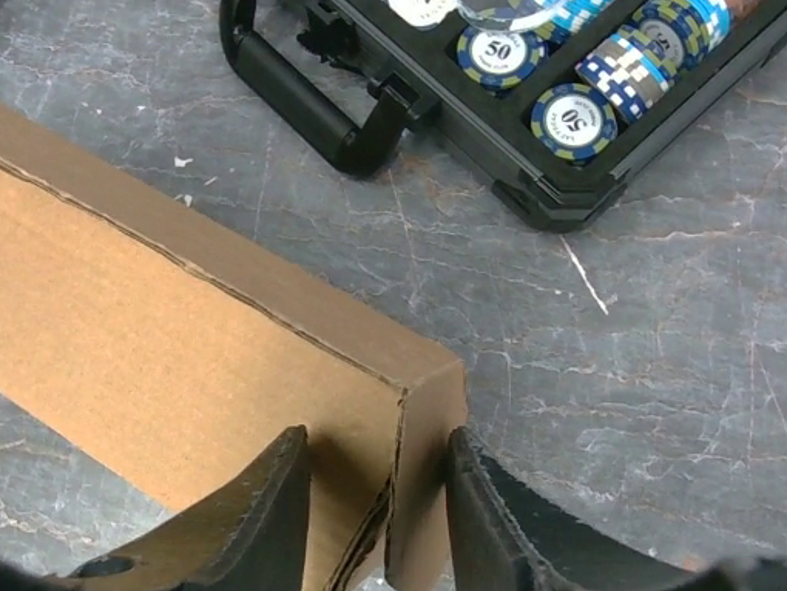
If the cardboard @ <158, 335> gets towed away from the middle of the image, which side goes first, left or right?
Left

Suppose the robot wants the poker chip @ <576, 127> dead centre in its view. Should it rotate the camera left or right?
Right

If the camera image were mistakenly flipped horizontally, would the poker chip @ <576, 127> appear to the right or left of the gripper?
Left

